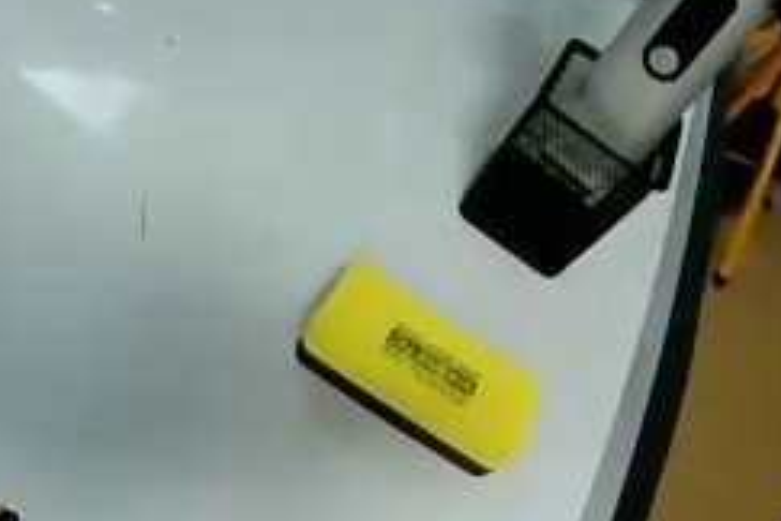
I'm curious how long the yellow eraser located at (438, 384) is. A rough figure will do. Use a full sentence. Answer: The physical length of the yellow eraser located at (438, 384) comes to roughly 0.11 m.
How far does the camera sit from the yellow eraser located at (438, 384)? A rough figure will do. Use a full sentence. Answer: As far as I can tell, the yellow eraser located at (438, 384) is 0.29 m from the camera.
